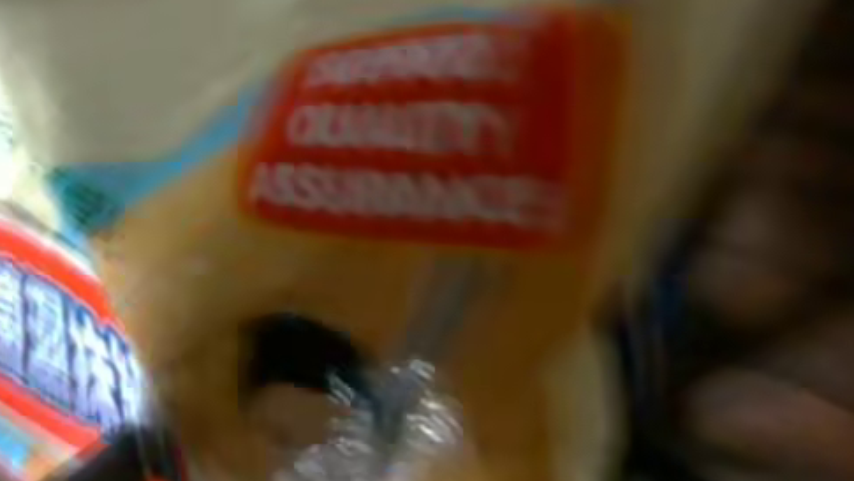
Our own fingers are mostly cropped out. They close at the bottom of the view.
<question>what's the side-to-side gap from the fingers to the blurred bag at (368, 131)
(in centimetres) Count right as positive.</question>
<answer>0.3</answer>
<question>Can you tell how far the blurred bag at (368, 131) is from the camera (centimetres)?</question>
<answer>6.1</answer>
